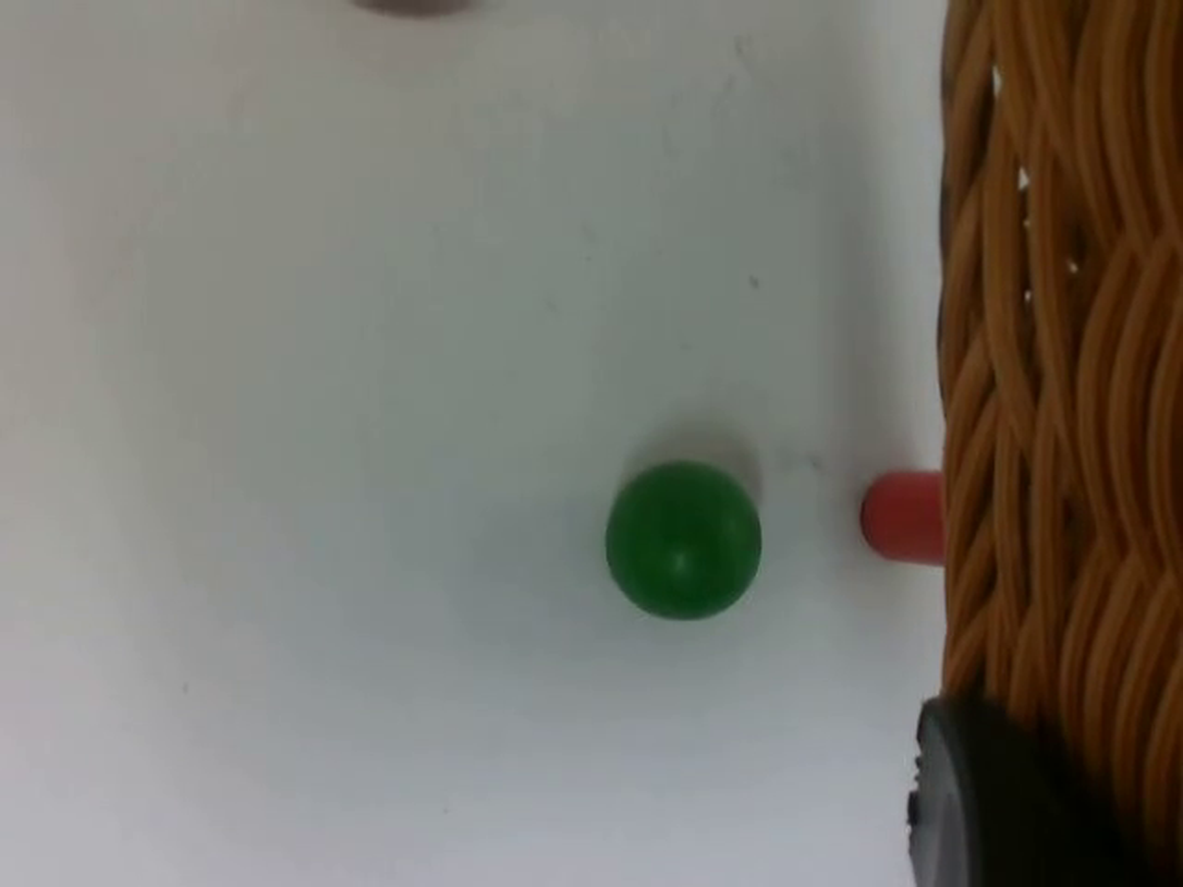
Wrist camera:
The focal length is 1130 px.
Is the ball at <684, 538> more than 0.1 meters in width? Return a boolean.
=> false
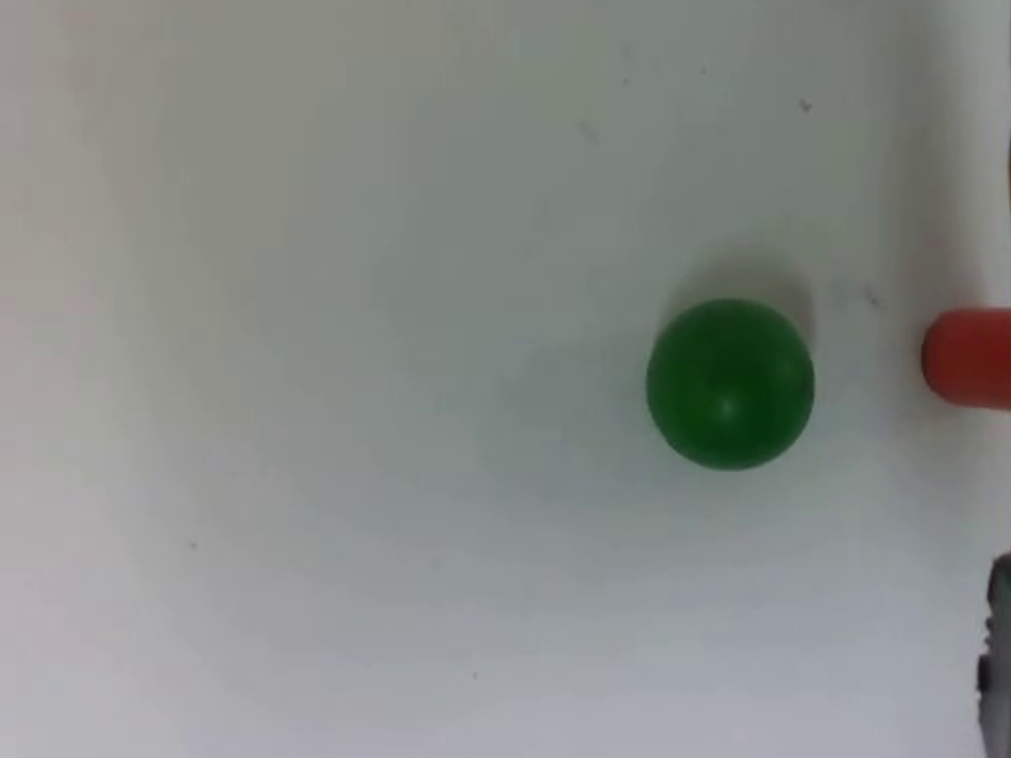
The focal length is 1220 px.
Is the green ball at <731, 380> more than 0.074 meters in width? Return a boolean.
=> false
